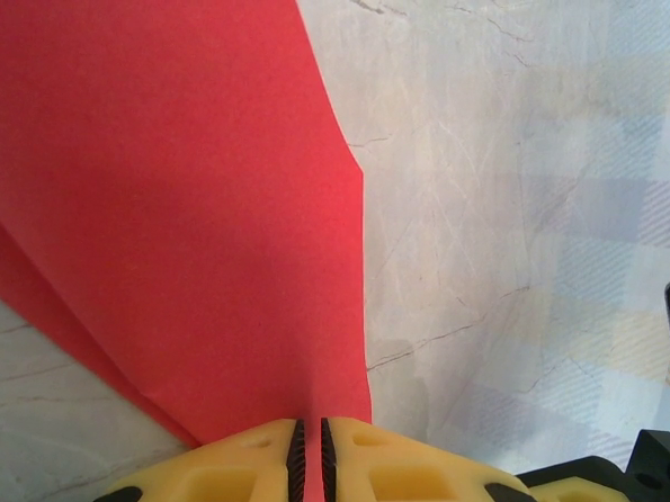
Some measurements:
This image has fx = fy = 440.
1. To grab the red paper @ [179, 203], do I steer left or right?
left
